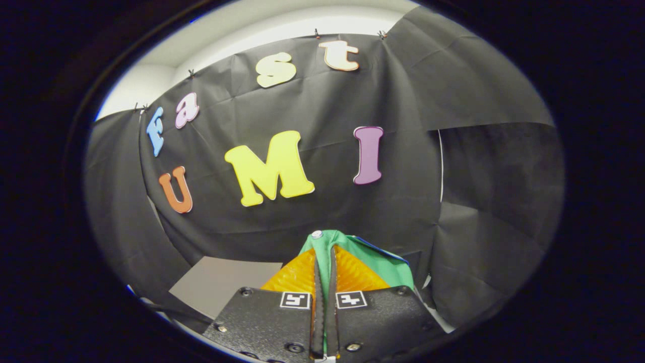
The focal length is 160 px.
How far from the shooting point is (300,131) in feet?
2.097

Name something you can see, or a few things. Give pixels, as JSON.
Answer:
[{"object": "black cloth wall", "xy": [479, 202]}, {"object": "white ceiling strip", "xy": [242, 30]}]

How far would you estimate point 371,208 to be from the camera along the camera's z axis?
2.602ft

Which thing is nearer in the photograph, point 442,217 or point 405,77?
point 405,77

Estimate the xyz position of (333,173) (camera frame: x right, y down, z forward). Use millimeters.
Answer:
(29, -51, 707)

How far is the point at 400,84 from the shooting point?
1.820 feet

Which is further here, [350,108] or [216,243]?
[216,243]

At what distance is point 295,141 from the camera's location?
0.646 meters

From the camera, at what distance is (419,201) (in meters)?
0.702

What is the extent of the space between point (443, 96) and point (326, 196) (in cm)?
71.1

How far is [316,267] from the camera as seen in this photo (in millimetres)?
105

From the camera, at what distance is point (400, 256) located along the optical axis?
0.842 metres

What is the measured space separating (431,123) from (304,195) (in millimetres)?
669

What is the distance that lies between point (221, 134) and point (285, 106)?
0.339 meters

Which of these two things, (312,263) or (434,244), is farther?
(434,244)

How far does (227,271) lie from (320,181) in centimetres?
56.5

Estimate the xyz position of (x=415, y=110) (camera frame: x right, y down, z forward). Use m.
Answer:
(0.394, -0.374, 0.573)

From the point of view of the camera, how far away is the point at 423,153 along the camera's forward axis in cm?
62.5
